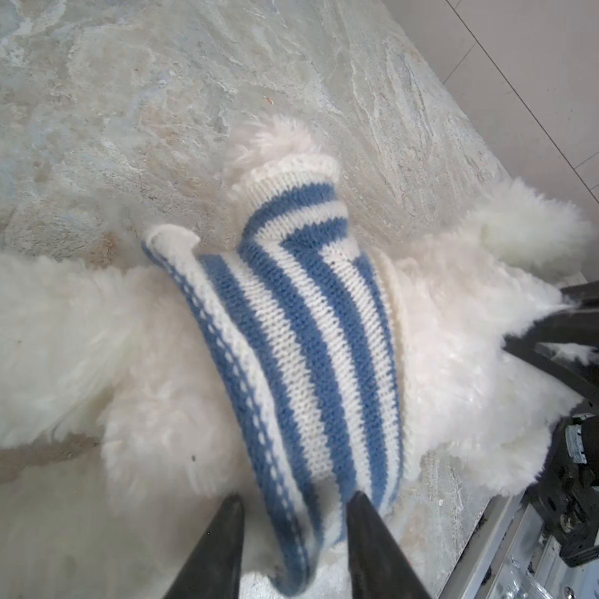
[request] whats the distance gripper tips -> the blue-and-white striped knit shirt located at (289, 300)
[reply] Roughly 55 mm
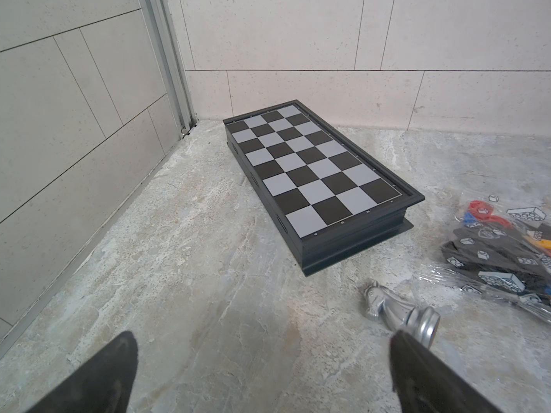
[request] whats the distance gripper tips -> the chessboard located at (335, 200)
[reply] Roughly 176 mm
